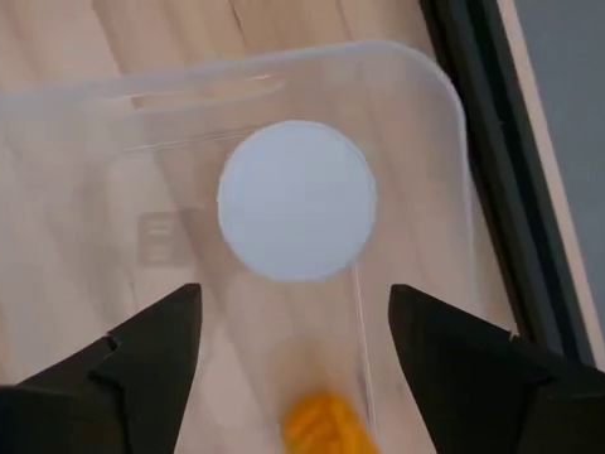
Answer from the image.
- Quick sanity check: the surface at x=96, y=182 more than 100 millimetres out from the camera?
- Yes
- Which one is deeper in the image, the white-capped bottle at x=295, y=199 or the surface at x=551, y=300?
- The surface at x=551, y=300 is more distant.
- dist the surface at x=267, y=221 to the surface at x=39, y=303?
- Somewhere around 130 millimetres.
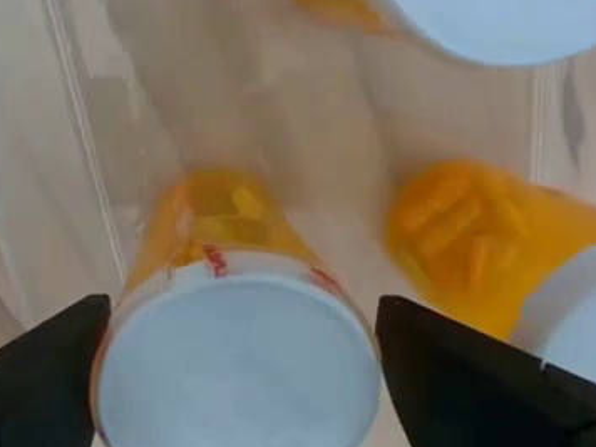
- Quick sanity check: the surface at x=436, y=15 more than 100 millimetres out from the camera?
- No
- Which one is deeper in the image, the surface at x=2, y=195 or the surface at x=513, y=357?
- The surface at x=2, y=195 is more distant.
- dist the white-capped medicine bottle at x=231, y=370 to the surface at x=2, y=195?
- Somewhere around 91 millimetres.
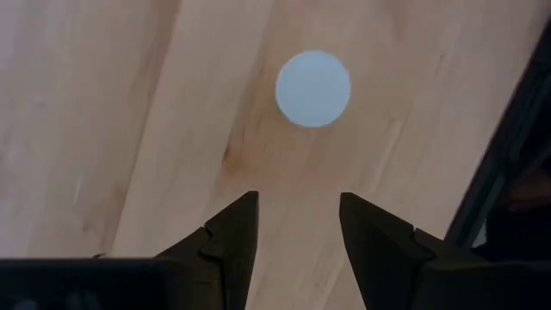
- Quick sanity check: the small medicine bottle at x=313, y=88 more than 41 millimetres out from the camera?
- Yes
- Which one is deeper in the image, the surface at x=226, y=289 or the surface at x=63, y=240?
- The surface at x=63, y=240 is more distant.
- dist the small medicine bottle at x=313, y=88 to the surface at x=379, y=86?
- Somewhere around 82 millimetres.
